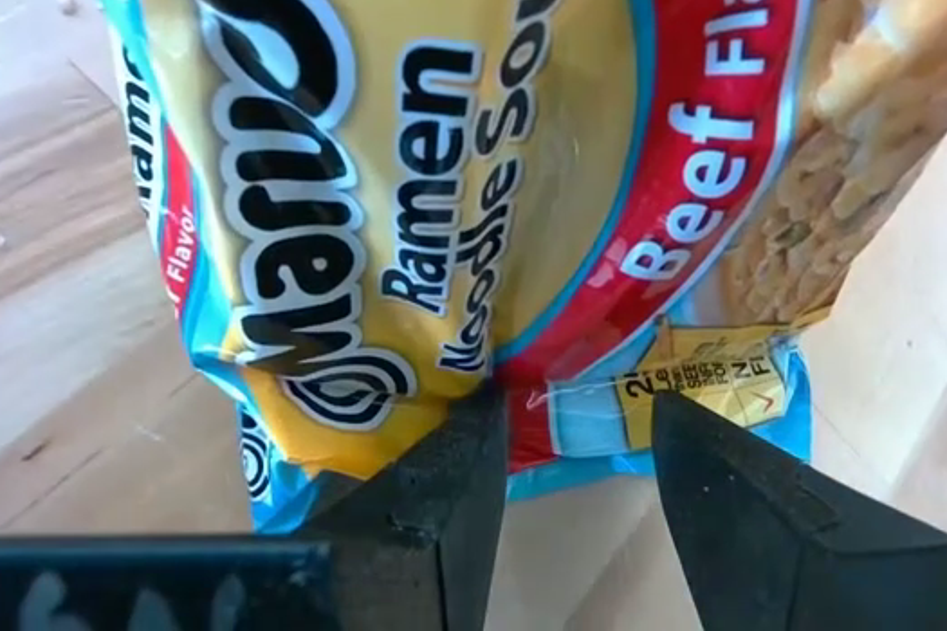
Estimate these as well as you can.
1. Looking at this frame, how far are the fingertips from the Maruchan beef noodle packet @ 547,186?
5.2 cm
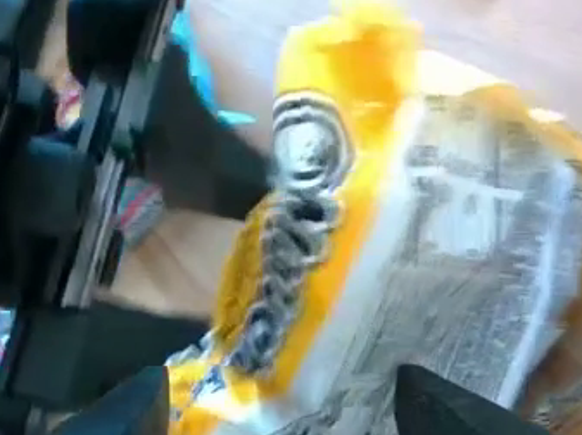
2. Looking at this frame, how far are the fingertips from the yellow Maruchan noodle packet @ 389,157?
4.8 cm
